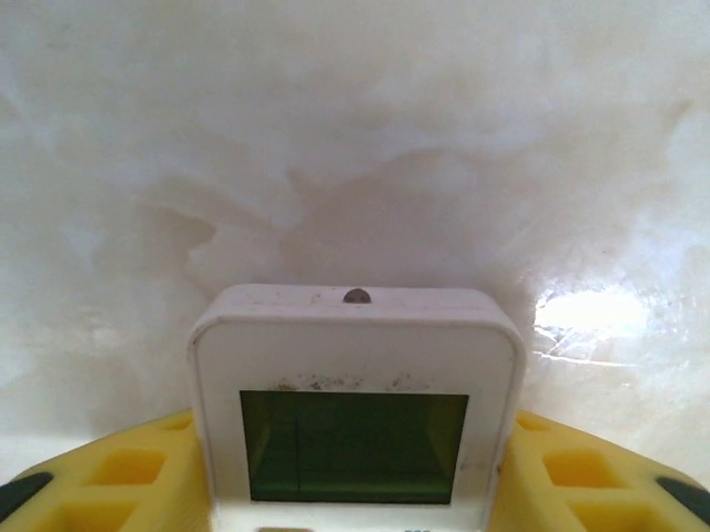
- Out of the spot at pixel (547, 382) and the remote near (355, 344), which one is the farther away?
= spot at pixel (547, 382)
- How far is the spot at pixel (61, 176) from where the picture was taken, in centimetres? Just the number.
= 7.4
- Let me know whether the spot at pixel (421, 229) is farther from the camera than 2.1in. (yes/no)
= Yes
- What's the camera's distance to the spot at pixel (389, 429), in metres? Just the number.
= 0.074
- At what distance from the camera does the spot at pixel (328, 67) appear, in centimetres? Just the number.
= 6.7
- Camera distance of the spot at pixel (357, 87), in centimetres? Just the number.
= 6.8
